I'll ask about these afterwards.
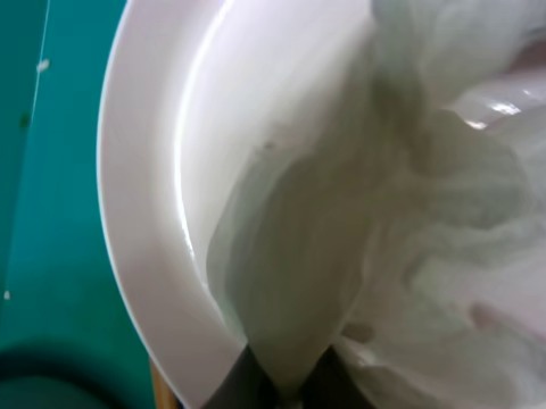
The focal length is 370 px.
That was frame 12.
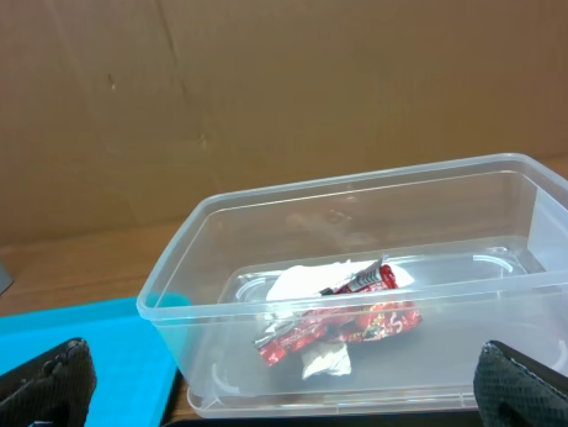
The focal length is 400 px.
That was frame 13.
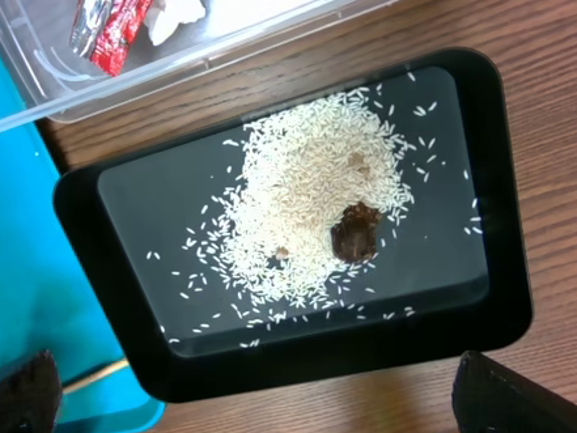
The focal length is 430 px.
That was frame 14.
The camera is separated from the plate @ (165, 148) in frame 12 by 11.8 cm.
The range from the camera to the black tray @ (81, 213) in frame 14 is 28.9 cm.
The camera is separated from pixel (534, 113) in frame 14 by 27.1 cm.
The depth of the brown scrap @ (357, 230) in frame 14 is 28.4 cm.
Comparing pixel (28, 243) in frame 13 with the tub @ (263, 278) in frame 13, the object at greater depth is pixel (28, 243) in frame 13.
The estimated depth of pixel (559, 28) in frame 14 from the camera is 25.5 cm.
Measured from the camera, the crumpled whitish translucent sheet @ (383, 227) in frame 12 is 10.7 cm away.
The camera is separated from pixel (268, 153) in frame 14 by 28.4 cm.
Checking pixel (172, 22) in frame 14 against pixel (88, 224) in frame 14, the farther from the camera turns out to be pixel (88, 224) in frame 14.
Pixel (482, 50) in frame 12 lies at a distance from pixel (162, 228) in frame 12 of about 10.5 cm.
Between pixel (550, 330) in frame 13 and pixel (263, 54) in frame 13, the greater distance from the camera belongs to pixel (263, 54) in frame 13.
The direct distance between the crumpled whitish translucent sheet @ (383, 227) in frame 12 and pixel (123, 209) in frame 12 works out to 7.8 cm.
